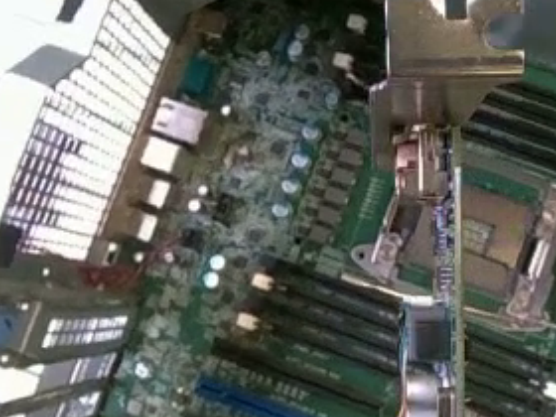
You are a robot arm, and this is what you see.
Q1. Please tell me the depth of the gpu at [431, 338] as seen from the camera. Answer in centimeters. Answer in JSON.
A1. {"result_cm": 13.7}

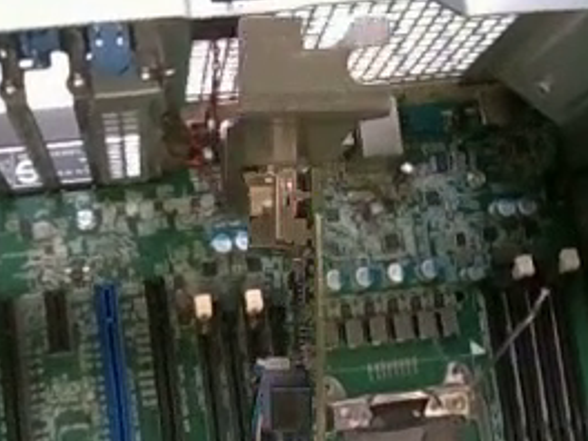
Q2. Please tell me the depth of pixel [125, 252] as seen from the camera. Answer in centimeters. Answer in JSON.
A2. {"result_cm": 36.6}

